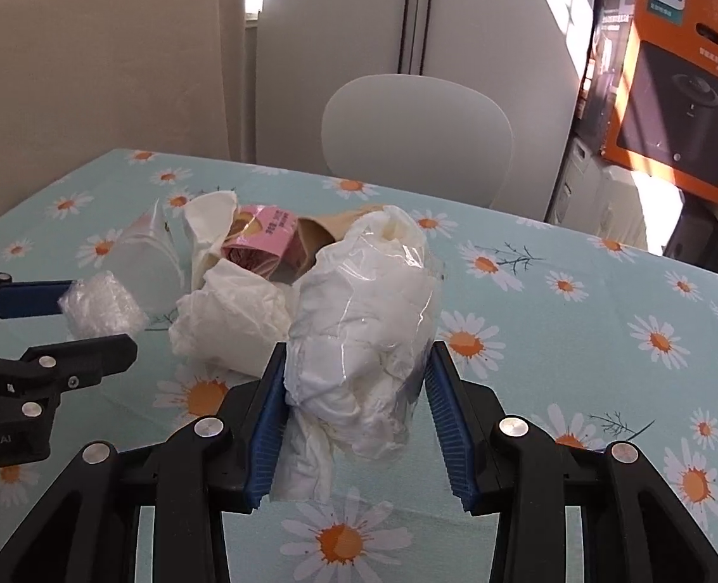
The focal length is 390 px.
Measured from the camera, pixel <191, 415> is 19 centimeters away.
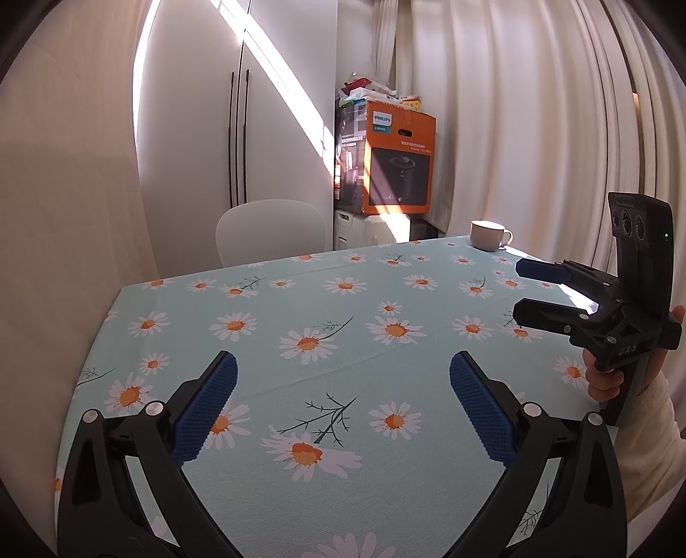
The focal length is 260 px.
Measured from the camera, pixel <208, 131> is 92 centimeters away.
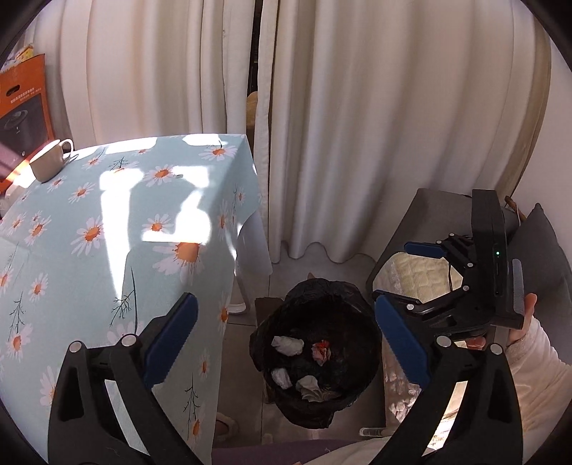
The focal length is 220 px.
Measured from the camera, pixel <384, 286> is 72 centimeters away.
